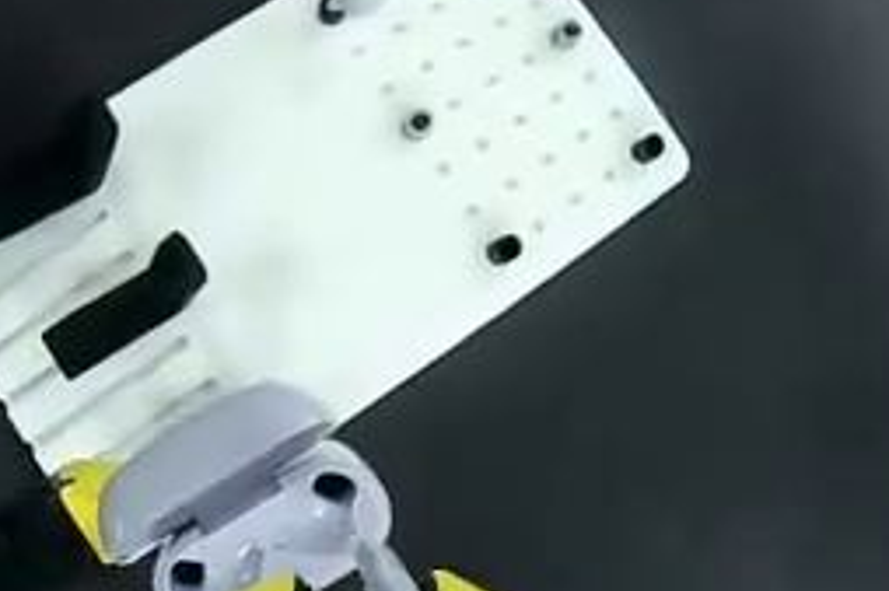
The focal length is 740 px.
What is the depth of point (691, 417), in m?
0.308
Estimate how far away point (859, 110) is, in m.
0.330
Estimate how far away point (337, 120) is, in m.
0.286
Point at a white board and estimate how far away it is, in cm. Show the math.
Pixel: (337, 218)
Opposite edges: (189, 51), (410, 375)
Size in the image = √((410 − 189)² + (375 − 51)²) = 392 px
Physical size ≈ 15.8 cm
Distance = focal length × physical size / size in the image = 740 × 15.8 / 392 = 29.8 cm
